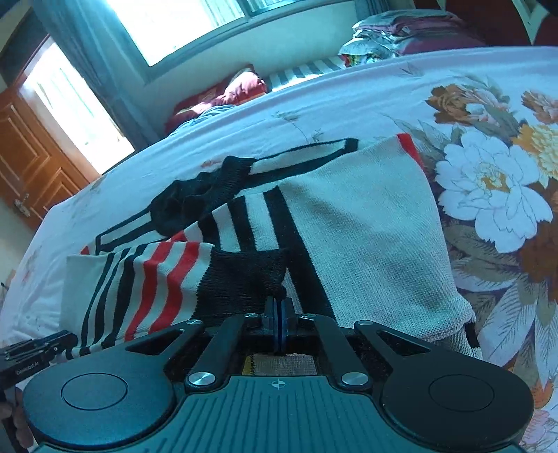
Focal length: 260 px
How far does the camera sit from pixel (270, 248), in cm? Return JSON.
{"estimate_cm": 20.6}
Estimate the distance between the camera and pixel (502, 210). (in cm) Return JSON.
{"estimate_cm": 15.6}
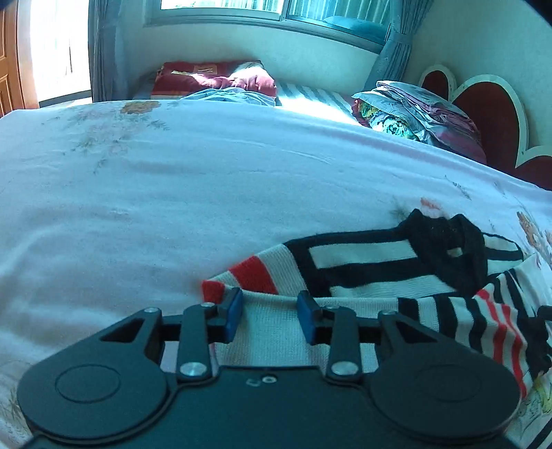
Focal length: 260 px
How far does the camera sit from pixel (220, 70), in cm? Return JSON.
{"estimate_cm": 125.6}
Estimate the distance between the camera and pixel (120, 347). (in cm) Return JSON.
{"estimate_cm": 6.2}
